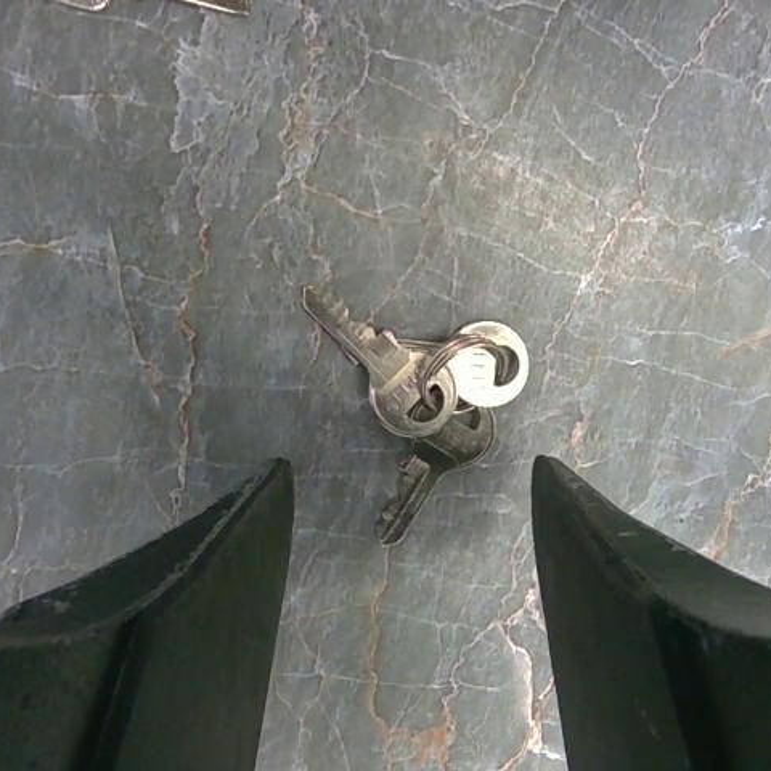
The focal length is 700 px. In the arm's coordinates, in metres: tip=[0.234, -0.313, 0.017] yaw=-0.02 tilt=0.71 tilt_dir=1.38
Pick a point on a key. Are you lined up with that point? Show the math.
Key: pixel (448, 450)
Going straight down, the gripper lands at: (405, 464)
Offset right in the picture ≈ 0.010 m
Offset up in the picture ≈ 0.003 m
Picture right, in the arm's axes = (cos(yaw), sin(yaw)) = (cos(-0.02), sin(-0.02)) = (1.000, -0.020)
Picture up, in the arm's axes = (-sin(yaw), cos(yaw)) = (0.020, 1.000)
Move = offset right · picture right + offset up · picture up = 0.010 · (1.000, -0.020) + 0.003 · (0.020, 1.000) = (0.010, 0.003) m
New position = tip + move = (0.234, -0.313) + (0.010, 0.003) = (0.244, -0.310) m
Distance to move = √(0.010² + 0.003²) = 0.010 m
Lined up (within 0.02 m)? 0.010 < 0.02, so yes
